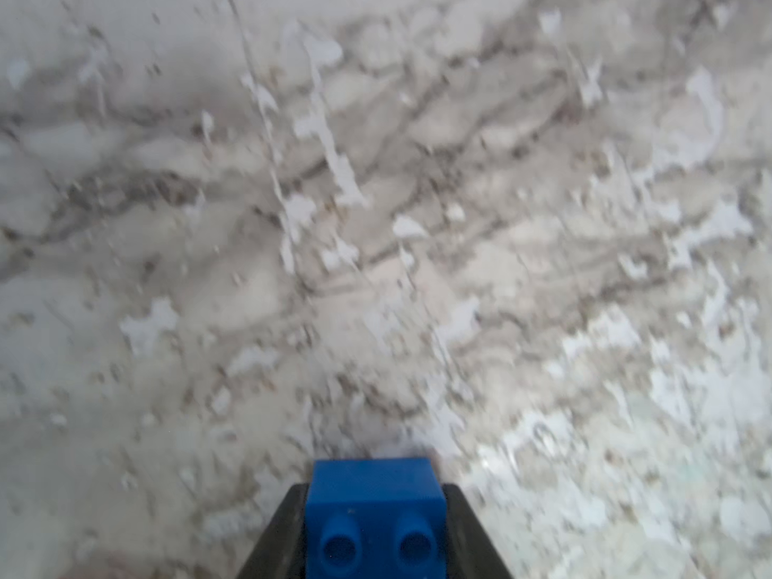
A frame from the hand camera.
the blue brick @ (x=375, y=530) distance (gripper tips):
18 mm.
